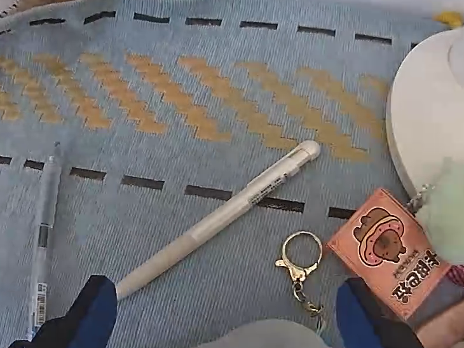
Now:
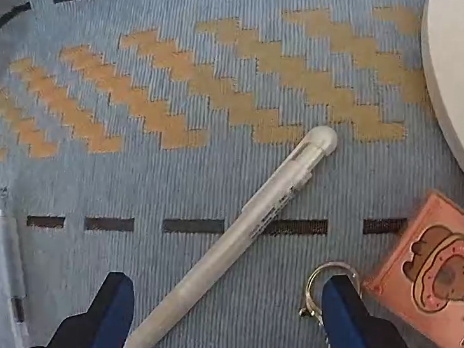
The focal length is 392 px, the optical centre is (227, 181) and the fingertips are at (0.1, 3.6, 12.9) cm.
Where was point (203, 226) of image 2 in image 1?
[215, 193]
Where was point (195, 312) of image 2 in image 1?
[196, 253]
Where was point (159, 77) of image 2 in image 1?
[203, 90]
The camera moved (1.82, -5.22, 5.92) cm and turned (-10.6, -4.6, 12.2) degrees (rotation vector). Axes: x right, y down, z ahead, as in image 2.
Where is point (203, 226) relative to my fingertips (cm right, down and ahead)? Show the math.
Same point in image 1: (215, 193)
Lens distortion: small
Without the rotation = (215, 193) rotated by (10.6, 4.6, -12.2) degrees = (241, 119)
Parallax in y = 119 - 226 = -107 px
Pixels from centre = 119 - 181 = -62 px
Depth = (focal length * move down - pixels from centre * move ahead) / parallax = (392 * (-5.22) - (-62) * 5.92) / (-107) = (-2046.24 - (-367.04)) / (-107) = -1679.2 / (-107) = 15.7 cm
Right of the camera = (x - centre x) * depth / focal length = (203 - 227) * 15.7 / 392 = -1.0 cm
Down from the camera = (y - centre y) * depth / focal length = (226 - 181) * 15.7 / 392 = 1.8 cm
From the fingertips = (right, down, depth) - fingertips = (-1.0, 1.8, 15.7) - (0.1, 3.6, 12.9) = (-1.1, -1.8, 2.8) cm
Between the fingers? no
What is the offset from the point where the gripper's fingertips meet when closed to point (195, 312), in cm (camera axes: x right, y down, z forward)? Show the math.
Same point in image 1: (196, 253)
Lens distortion: small
Without the rotation = (196, 253) rotated by (10.6, 4.6, -12.2) degrees = (236, 182)
Parallax in y = 182 - 312 = -130 px
Pixels from centre = 182 - 181 = 1 px
Depth = (focal length * move down - pixels from centre * move ahead) / parallax = (392 * (-5.22) - 1 * 5.92) / (-130) = (-2046.24 - 5.92) / (-130) = -2052.16 / (-130) = 15.8 cm
Right of the camera ≈ -1.3 cm
Down from the camera ≈ 5.5 cm
From the fingertips = (right, down, depth) - fingertips = (-1.3, 5.5, 15.8) - (0.1, 3.6, 12.9) = (-1.4, 1.9, 2.9) cm
Between the fingers? no
